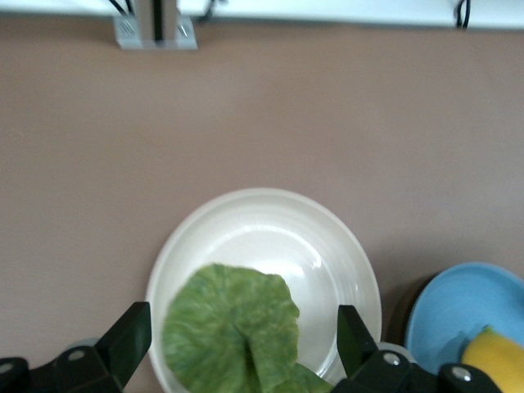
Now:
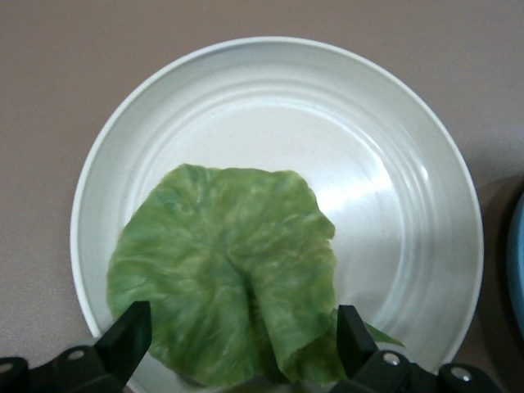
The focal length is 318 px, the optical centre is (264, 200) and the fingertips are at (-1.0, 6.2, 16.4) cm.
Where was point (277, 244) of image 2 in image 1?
[265, 319]
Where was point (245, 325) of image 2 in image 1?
[244, 370]
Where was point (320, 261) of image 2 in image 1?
[290, 332]
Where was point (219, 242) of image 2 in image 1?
[229, 315]
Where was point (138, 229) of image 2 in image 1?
[180, 303]
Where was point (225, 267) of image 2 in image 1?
[233, 331]
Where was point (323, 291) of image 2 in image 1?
[291, 350]
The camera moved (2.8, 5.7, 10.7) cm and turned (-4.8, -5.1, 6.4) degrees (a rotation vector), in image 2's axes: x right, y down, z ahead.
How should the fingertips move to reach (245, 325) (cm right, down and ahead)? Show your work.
In image 1: (244, 370)
Lens distortion: small
With the camera's turn undone = (244, 370) rotated by (4.8, 5.1, -6.4) degrees = (289, 337)
Parallax in x = 289 - 245 = 44 px
Pixels from centre = 289 - 264 = 25 px
Depth = (focal length * move right - pixels from centre * move ahead) / parallax = (318 * 2.8 - 25 * 10.7) / 44 = (890.4 - 267.5) / 44 = 622.9 / 44 = 14.2 cm
Right of the camera = (x - centre x) * depth / focal length = (245 - 264) * 14.2 / 318 = -0.8 cm
Down from the camera = (y - centre y) * depth / focal length = (325 - 200) * 14.2 / 318 = 5.6 cm
From the fingertips = (right, down, depth) - fingertips = (-0.8, 5.6, 14.2) - (-1.0, 6.2, 16.4) = (0.2, -0.6, -2.2) cm
Between the fingers? yes
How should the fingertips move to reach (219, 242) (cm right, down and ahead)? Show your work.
In image 1: (229, 315)
Lens distortion: small
With the camera's turn undone = (229, 315) rotated by (4.8, 5.1, -6.4) degrees = (269, 287)
Parallax in x = 269 - 219 = 50 px
Pixels from centre = 269 - 264 = 5 px
Depth = (focal length * move right - pixels from centre * move ahead) / parallax = (318 * 2.8 - 5 * 10.7) / 50 = (890.4 - 53.5) / 50 = 836.9 / 50 = 16.7 cm
Right of the camera = (x - centre x) * depth / focal length = (219 - 264) * 16.7 / 318 = -2.4 cm
Down from the camera = (y - centre y) * depth / focal length = (242 - 200) * 16.7 / 318 = 2.2 cm
From the fingertips = (right, down, depth) - fingertips = (-2.4, 2.2, 16.7) - (-1.0, 6.2, 16.4) = (-1.4, -4.0, 0.3) cm
Between the fingers? no
